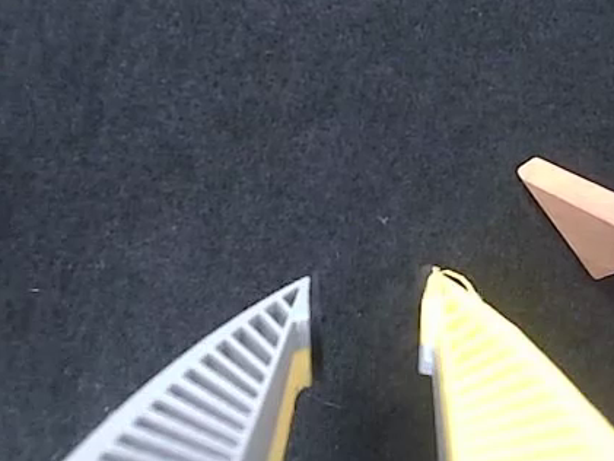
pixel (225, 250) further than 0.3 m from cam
no
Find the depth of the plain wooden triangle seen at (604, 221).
approx. 0.146 m
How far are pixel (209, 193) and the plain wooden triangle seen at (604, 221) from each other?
approx. 0.093 m
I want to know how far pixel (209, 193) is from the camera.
approx. 0.165 m
